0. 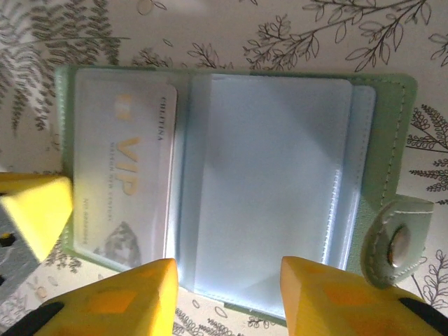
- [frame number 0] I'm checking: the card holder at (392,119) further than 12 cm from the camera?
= no
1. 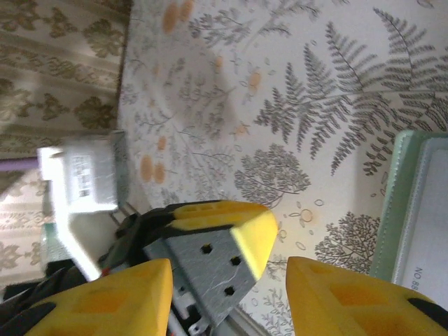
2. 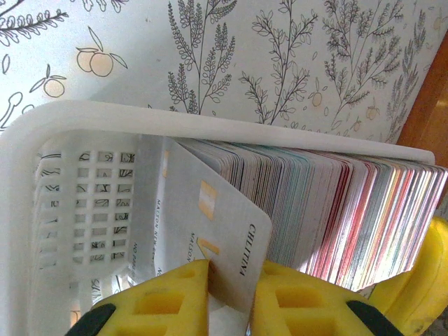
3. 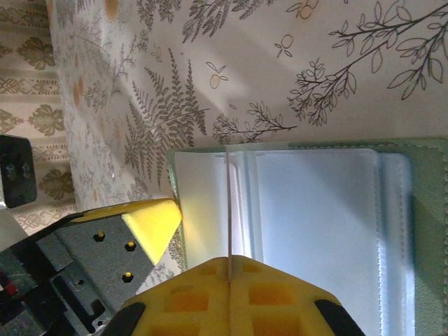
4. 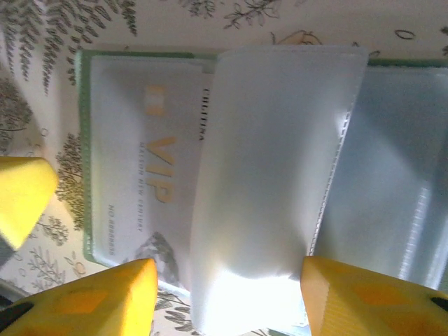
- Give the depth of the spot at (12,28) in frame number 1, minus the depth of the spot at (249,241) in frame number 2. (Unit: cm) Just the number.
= 35.0
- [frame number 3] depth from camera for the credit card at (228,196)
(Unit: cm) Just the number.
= 15.2
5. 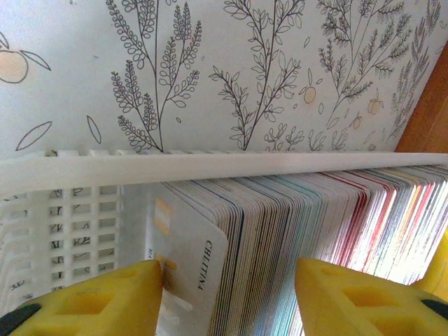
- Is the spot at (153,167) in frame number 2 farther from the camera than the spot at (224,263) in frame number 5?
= yes
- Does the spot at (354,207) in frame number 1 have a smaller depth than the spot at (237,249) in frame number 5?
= no
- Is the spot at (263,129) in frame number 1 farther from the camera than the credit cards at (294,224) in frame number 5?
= yes
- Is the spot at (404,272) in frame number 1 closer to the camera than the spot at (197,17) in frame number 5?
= no
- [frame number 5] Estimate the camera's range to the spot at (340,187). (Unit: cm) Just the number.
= 10.3
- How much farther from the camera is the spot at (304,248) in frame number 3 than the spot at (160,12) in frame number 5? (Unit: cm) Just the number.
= 2.0
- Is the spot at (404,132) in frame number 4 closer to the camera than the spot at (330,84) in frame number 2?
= yes
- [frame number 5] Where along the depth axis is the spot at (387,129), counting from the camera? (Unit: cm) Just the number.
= 21.0
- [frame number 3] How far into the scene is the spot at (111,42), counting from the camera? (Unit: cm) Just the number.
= 27.6
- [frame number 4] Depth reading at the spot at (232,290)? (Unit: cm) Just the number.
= 9.6
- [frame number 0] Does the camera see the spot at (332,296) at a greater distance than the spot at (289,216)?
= no
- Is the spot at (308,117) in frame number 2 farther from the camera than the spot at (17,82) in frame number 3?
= no
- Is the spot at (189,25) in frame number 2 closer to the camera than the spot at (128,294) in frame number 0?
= no
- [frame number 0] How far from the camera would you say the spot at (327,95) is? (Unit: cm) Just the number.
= 10.0
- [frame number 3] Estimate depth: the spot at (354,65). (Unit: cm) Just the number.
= 9.5
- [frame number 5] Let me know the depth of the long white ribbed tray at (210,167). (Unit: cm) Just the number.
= 8.2
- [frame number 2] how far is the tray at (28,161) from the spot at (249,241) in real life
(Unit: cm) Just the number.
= 6.3
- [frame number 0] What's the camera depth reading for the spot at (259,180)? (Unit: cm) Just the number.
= 10.8
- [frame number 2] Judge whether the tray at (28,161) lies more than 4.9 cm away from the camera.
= yes
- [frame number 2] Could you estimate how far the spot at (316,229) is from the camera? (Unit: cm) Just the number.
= 12.7
